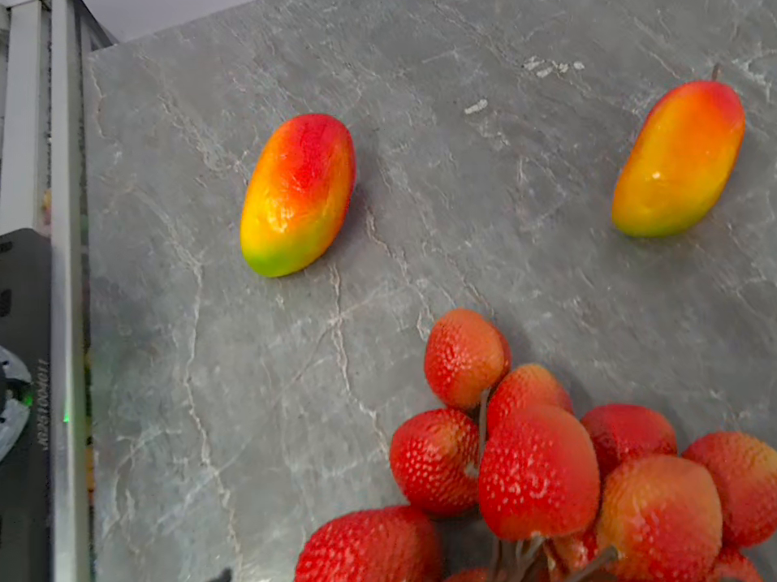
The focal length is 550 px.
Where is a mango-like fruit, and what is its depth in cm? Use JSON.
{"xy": [303, 180], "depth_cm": 25.5}
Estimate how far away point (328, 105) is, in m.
0.34
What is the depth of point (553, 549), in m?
0.16
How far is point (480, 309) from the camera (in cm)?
26.3
